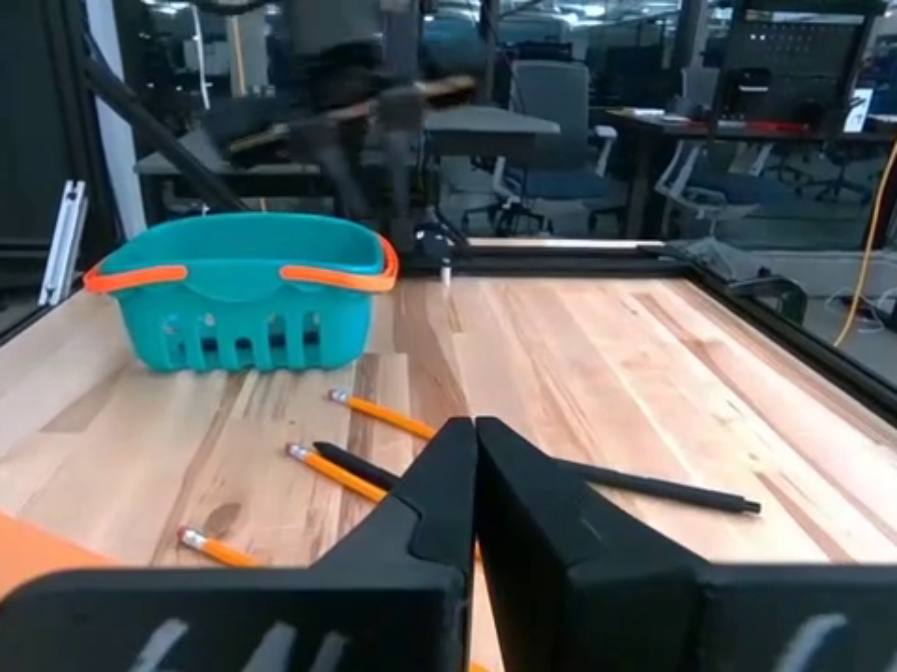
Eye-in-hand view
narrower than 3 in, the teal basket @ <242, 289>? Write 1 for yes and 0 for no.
0
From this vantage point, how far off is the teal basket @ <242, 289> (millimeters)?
450 mm
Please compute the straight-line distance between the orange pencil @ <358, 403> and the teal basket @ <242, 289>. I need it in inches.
4.8 in
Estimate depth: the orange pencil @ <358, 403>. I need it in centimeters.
45.8 cm
